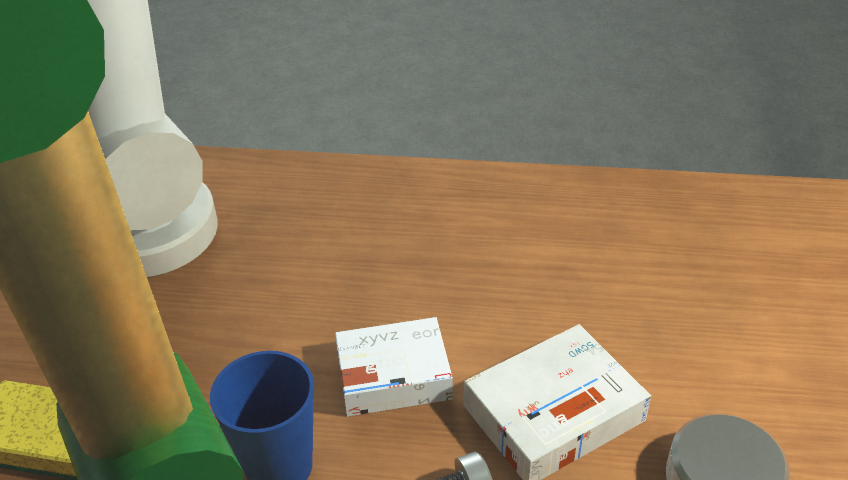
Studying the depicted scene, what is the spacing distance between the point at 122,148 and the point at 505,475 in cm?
42.7

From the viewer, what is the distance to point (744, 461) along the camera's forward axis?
66.6 cm

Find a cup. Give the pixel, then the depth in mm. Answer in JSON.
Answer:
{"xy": [265, 404], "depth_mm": 705}

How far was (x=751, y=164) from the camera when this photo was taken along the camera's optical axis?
7.358ft

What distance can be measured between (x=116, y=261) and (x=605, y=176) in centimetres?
67.0

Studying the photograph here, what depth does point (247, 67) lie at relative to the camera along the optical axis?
264.9 centimetres

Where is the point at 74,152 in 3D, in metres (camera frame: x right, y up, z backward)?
(-0.141, 0.035, -0.364)

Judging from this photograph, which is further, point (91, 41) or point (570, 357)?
point (570, 357)

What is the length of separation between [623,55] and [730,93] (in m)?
0.335

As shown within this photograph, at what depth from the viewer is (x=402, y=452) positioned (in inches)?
28.39

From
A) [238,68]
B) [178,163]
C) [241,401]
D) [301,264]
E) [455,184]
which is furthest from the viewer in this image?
[238,68]

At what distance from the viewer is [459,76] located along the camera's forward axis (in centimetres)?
258.3

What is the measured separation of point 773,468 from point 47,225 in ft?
1.743

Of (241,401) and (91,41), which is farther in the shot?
(241,401)

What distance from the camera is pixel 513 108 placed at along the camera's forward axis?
8.051ft

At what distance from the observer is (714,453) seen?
0.672 metres

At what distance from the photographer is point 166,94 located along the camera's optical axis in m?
2.550

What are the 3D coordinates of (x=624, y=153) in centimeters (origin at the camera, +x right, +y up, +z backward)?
(50.8, 21.9, -229.0)
